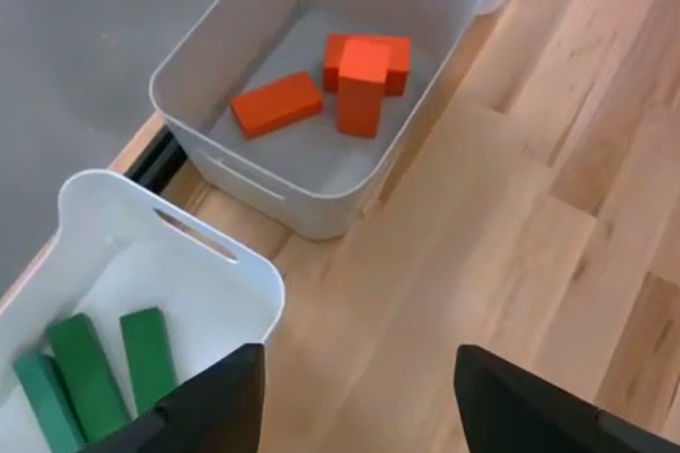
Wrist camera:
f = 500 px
Operator: Compared with the green bar block at (84,368), is the salmon block at (362,78) further right or left in the photo?
Robot: right
Operator: Suppose the gripper slides to the right. Is it moving away from the orange block at (280,102)? Answer yes or no.
Robot: yes
Operator: quick one: in the image, would the green bar block at (84,368) go down or up to get to the orange block at (280,102)?
Robot: up
Operator: To increase the distance from the salmon block at (362,78), which vertical direction in the image should the gripper take?
Robot: down
